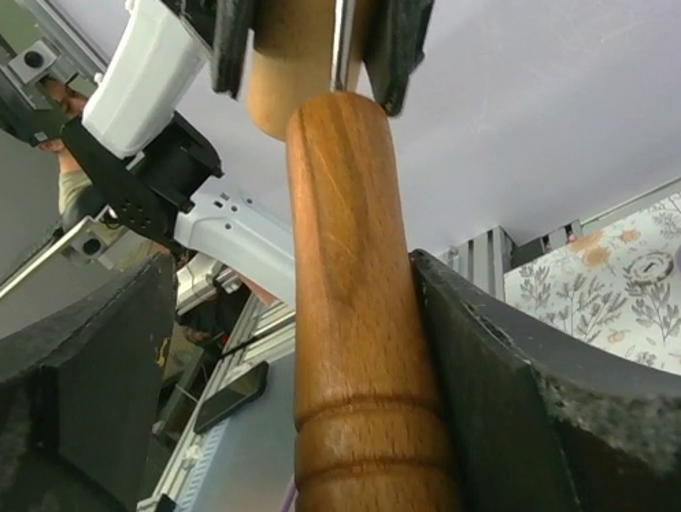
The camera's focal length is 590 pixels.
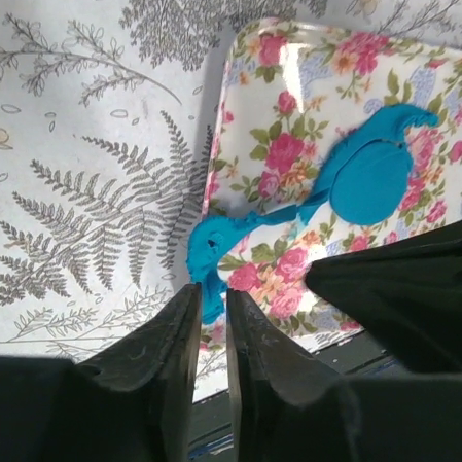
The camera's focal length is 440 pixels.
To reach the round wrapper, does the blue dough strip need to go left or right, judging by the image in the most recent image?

Right

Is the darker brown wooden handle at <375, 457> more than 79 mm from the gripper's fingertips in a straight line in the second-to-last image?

No

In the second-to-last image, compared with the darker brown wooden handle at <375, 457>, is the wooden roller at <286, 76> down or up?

Up

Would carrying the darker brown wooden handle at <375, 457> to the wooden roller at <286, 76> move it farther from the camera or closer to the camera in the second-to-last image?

Farther

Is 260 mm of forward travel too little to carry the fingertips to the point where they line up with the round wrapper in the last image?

No

